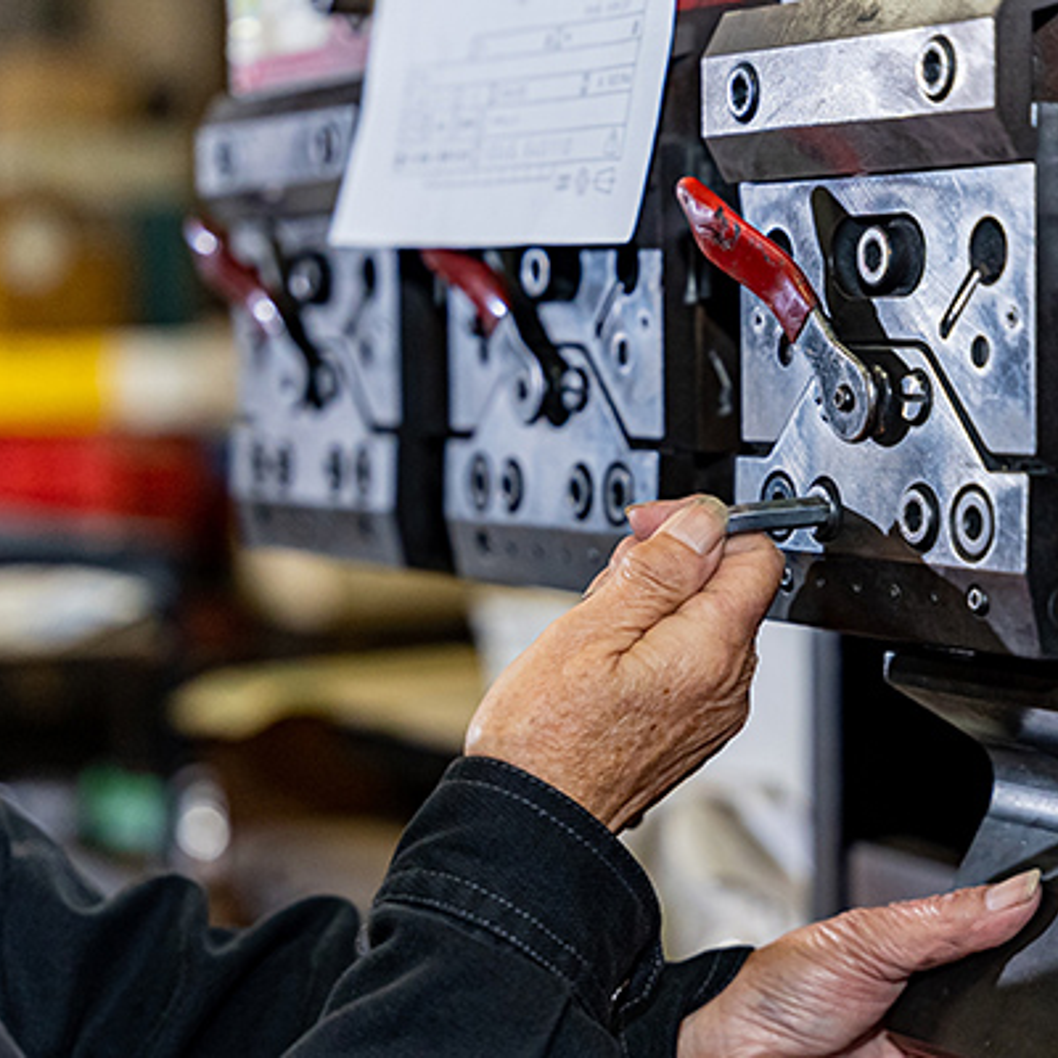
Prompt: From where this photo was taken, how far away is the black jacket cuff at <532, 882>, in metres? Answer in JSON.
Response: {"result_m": 0.973}

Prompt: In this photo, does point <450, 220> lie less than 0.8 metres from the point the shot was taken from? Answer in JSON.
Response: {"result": false}

